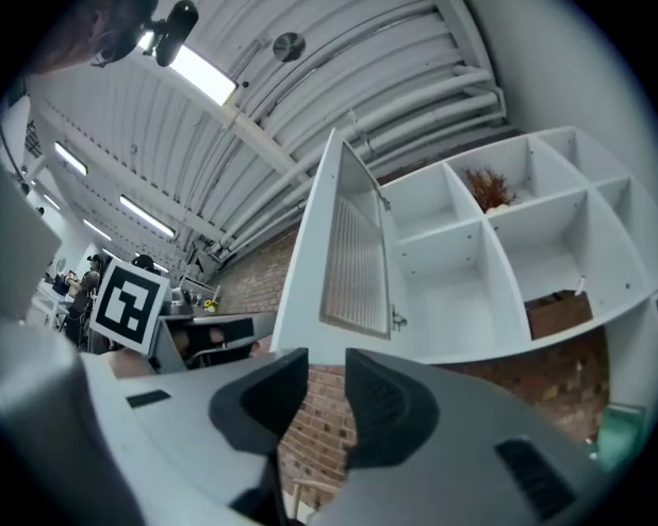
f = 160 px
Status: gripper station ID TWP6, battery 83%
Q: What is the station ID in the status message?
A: TWP6
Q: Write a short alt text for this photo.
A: A gripper's fisheye view of a white shelving unit with an open cabinet door in a room with a white ceiling.
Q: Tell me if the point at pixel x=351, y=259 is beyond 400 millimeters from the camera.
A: No.
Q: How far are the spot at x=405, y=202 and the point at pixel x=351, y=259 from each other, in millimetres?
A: Roughly 552 millimeters.
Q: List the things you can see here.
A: A white shelving unit with an open door, a reddish-brown plant, a brown box, a black and white square marker, ceiling lights, pipes, brickwork and dark gripper fingers.
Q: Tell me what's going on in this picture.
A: A gripper with two dark fingers is in front of a white shelving unit whose panelled door stands open, with a brick surface below and a workspace with people off to the left.
